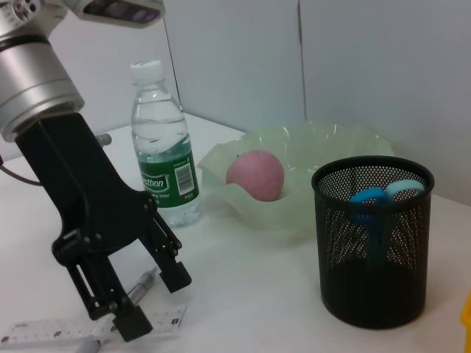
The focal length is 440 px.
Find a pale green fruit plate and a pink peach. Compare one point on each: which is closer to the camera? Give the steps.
Pale green fruit plate: at (294, 176), depth ≈ 56.6 cm
Pink peach: at (255, 175), depth ≈ 48.9 cm
Compare the depths: 48.9 < 56.6
Closer: pink peach
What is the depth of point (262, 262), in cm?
42.2
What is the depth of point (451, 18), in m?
0.41
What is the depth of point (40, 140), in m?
0.29
